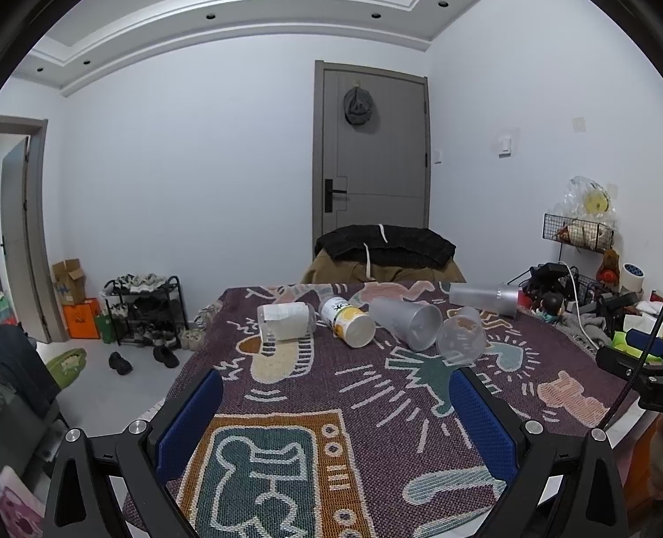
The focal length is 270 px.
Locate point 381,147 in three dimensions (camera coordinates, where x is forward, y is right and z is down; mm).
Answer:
(1834, 362, -900)

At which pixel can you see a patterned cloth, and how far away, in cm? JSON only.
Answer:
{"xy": [376, 423], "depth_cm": 29.3}

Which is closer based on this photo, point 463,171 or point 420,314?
point 420,314

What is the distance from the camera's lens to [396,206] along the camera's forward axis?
77.52 inches

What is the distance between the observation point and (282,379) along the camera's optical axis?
0.381 meters

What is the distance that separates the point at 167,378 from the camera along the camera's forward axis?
1.373 m

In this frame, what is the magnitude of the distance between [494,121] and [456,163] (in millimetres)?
465

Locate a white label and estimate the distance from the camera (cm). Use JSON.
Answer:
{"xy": [286, 321], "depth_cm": 48.4}

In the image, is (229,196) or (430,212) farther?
(430,212)

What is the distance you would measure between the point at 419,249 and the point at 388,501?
32.42 inches

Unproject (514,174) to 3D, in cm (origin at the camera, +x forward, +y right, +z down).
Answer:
(106.1, 89.7, -48.8)

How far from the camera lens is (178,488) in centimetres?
17.2

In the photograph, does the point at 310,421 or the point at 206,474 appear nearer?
the point at 206,474

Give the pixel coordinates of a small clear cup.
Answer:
(460,335)

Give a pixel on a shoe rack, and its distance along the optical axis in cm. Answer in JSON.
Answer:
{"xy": [147, 308], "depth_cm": 163.8}

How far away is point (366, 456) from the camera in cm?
24.2

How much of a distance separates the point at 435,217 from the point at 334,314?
5.467 ft

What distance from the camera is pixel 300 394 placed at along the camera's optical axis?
0.350m

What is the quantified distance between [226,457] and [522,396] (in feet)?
1.371

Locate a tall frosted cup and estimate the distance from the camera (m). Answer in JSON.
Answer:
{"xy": [484, 298], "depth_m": 0.611}

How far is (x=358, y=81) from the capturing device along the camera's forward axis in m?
1.664

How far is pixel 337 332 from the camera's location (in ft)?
1.606
